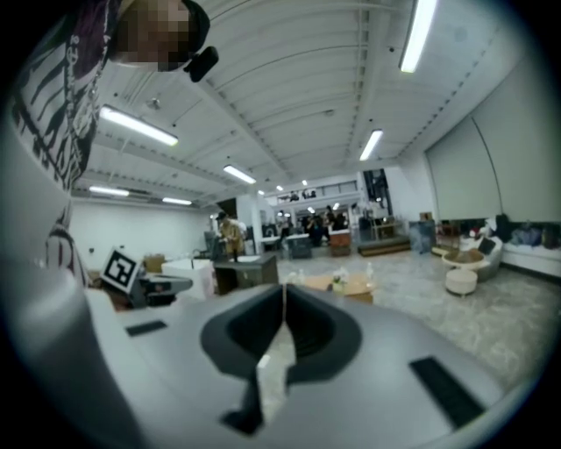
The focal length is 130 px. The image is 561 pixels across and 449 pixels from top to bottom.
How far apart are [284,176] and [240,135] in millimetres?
2428

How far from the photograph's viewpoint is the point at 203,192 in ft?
15.708

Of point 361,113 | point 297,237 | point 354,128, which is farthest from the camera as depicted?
point 297,237

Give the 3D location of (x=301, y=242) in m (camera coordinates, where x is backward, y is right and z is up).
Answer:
(-4.353, 0.595, -0.727)

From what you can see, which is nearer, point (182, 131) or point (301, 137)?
point (182, 131)

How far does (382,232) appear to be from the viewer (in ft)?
14.411

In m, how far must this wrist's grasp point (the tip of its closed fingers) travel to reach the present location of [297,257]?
4.527

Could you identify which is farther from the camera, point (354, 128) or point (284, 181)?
point (284, 181)

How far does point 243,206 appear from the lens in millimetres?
5360

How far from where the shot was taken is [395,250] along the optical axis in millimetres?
2991

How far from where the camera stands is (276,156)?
3092mm

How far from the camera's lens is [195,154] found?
7.741ft

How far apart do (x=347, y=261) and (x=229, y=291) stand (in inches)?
114.39

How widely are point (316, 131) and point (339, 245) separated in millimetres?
3152

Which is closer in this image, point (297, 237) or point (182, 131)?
point (182, 131)

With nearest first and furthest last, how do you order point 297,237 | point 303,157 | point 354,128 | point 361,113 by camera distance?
point 361,113, point 354,128, point 303,157, point 297,237

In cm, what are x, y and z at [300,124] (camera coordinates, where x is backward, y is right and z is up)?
(-204.6, 28.5, 172.3)

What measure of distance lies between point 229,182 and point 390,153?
17.391 feet

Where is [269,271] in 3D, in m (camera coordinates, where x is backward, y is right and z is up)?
(-1.624, -0.190, -0.653)

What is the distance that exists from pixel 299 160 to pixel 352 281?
318.8 cm

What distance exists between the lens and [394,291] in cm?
143.5

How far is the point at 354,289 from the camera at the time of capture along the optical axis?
1088 millimetres

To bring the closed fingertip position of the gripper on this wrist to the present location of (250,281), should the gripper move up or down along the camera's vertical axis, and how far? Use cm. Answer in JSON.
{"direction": "down", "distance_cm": 89.2}

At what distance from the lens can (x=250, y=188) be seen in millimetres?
4909

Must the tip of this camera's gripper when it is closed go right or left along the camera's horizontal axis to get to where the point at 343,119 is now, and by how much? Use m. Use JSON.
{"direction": "right", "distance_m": 1.071}

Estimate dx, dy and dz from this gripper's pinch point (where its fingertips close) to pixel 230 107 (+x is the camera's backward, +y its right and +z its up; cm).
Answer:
(-132.0, -74.0, 164.3)

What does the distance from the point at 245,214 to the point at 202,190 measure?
196.6cm
